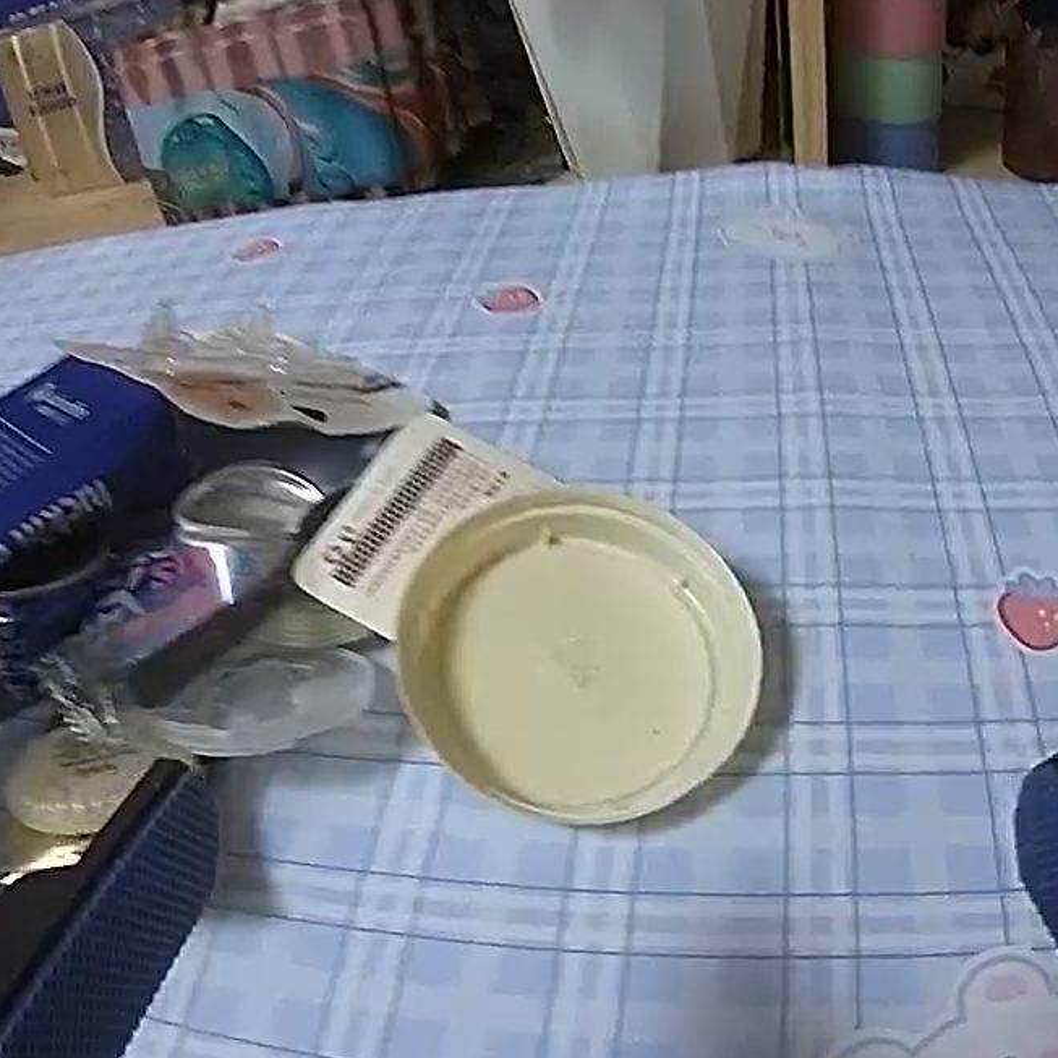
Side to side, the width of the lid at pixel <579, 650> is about 91 millimetres.
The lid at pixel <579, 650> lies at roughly 261 millimetres from the camera.
